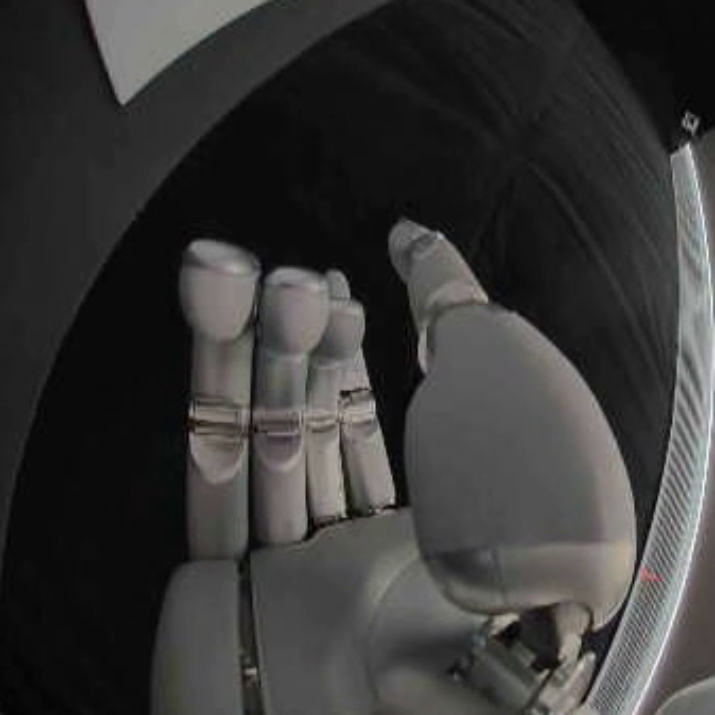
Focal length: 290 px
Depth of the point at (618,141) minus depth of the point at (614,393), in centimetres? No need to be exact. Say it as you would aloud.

thirteen centimetres

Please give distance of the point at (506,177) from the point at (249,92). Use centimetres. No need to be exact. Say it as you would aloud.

eighty-five centimetres

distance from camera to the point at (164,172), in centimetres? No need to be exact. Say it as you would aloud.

eighteen centimetres

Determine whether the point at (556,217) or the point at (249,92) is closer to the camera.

the point at (249,92)

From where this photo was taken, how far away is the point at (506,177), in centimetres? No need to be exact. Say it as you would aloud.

seventy-six centimetres

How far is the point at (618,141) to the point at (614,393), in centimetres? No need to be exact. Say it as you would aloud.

one hundred eighteen centimetres

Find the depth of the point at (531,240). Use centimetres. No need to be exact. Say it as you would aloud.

seventy-eight centimetres

